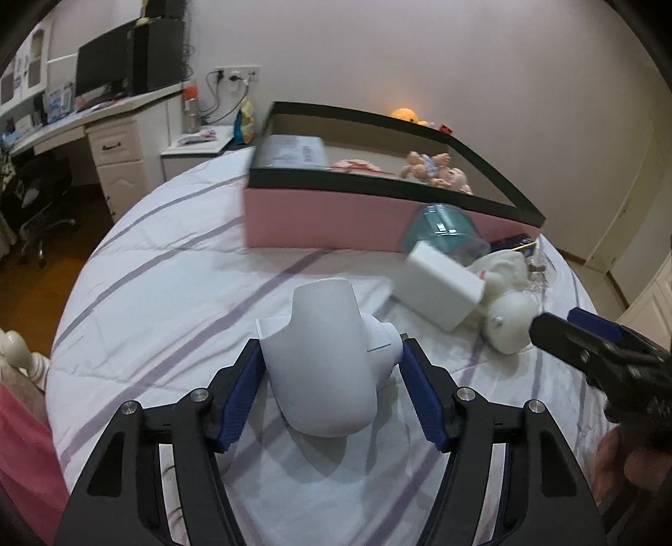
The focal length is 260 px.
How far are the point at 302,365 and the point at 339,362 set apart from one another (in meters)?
0.013

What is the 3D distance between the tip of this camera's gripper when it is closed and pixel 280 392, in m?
0.043

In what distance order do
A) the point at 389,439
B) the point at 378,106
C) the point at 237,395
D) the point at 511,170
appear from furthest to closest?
the point at 511,170 → the point at 378,106 → the point at 389,439 → the point at 237,395

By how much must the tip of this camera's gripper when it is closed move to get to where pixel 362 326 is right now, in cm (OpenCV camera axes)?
(1.2, -1.6, -3.7)

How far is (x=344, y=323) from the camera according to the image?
0.290ft

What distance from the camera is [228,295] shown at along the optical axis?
0.142 metres

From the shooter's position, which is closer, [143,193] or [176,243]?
[176,243]

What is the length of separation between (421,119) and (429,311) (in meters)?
1.403

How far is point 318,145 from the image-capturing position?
232mm

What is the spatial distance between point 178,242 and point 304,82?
127.3cm

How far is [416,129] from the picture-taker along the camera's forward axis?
13.19 inches

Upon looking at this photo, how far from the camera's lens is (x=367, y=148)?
0.343 metres

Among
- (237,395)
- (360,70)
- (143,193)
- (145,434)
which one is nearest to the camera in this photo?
(145,434)

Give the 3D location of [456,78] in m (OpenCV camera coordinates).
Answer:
(0.676, -1.053, 0.951)

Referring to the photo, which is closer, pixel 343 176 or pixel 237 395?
pixel 237 395

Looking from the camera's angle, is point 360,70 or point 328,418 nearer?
point 328,418

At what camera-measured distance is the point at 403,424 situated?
0.107m

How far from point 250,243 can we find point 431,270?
11.9 cm

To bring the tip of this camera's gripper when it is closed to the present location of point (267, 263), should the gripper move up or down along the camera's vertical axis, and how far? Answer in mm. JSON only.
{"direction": "up", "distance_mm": 43}

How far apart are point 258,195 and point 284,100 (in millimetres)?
1279

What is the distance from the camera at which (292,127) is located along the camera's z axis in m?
0.312

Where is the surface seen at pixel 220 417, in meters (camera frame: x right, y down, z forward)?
(-0.033, 0.042, 0.064)

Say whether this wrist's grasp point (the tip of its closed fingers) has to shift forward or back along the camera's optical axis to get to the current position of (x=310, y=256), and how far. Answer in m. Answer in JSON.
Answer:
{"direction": "forward", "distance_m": 0.046}

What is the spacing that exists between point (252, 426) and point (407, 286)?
4.51 inches

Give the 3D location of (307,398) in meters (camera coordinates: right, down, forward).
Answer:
(-0.008, 0.042, 0.081)

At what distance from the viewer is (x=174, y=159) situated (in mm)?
913

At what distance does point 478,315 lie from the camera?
0.496 ft
